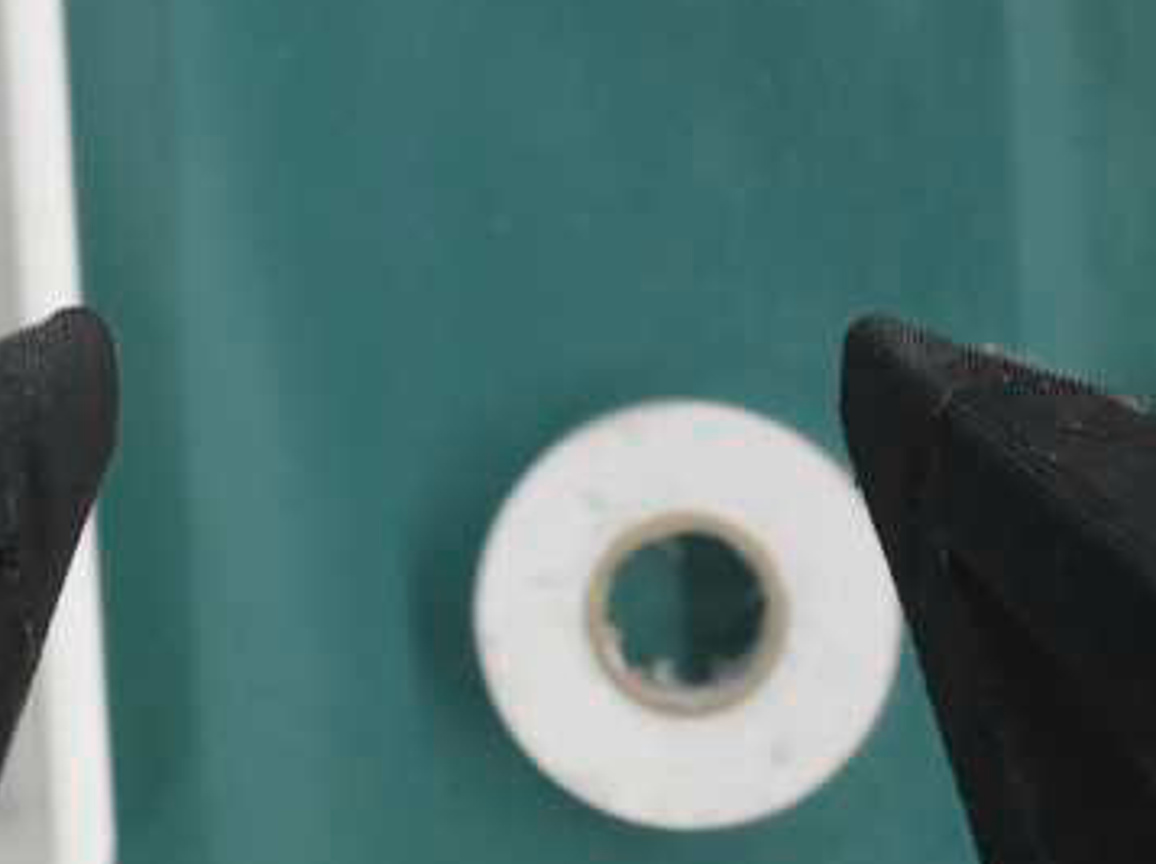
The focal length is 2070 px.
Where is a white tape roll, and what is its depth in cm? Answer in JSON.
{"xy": [662, 752], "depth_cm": 37.6}
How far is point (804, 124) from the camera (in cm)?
39.7
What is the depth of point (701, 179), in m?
0.398
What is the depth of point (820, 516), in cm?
37.5
